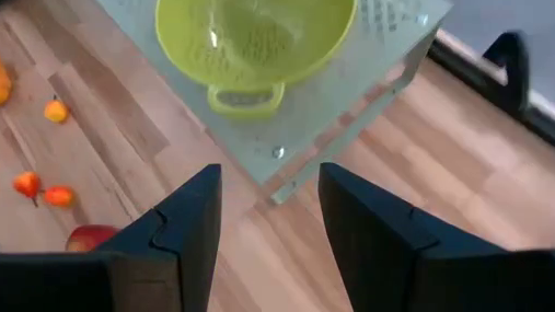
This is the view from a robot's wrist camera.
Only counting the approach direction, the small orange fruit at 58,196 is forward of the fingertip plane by 29.6 centimetres.
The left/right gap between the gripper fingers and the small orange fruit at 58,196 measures 25.2 centimetres to the left.
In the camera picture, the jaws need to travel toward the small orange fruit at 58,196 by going down.
